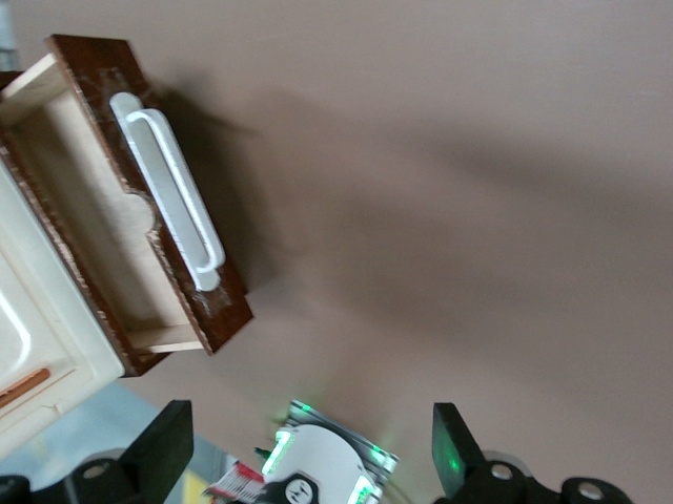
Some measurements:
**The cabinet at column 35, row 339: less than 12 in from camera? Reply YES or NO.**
NO

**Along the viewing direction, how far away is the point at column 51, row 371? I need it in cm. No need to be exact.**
Its depth is about 41 cm.

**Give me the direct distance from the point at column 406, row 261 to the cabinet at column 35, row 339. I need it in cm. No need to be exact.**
About 41 cm.

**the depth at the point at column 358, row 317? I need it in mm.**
Its depth is about 576 mm.

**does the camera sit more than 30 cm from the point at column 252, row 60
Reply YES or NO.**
YES

